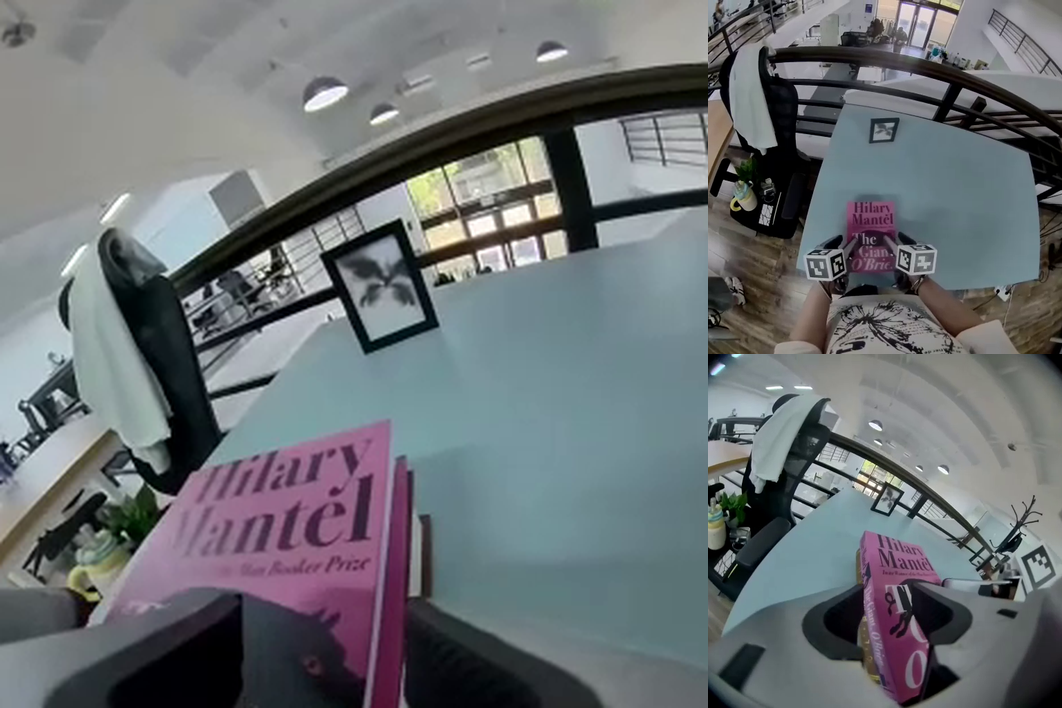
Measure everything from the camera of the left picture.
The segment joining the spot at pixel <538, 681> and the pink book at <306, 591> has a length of 8.6 centimeters.
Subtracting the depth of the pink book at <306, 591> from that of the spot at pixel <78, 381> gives 56.1 centimeters.
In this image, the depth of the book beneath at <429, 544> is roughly 19.5 centimeters.
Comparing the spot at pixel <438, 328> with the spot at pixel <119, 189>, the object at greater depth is the spot at pixel <119, 189>.
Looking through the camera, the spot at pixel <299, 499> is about 13.5 centimeters away.
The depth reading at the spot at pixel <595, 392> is 25.6 centimeters.
